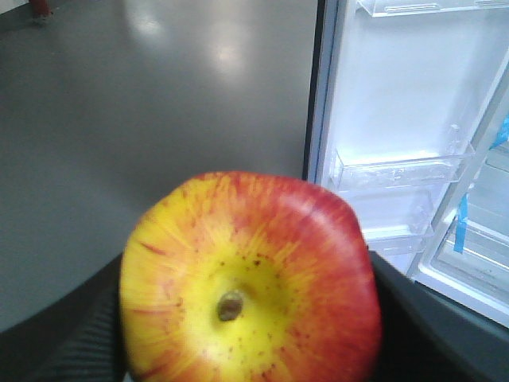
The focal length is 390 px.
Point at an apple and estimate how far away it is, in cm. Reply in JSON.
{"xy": [248, 282], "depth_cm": 9.4}
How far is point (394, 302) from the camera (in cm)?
8.7
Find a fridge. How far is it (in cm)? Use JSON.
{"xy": [409, 121], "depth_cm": 80.4}
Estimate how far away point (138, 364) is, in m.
0.09
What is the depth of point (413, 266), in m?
1.24
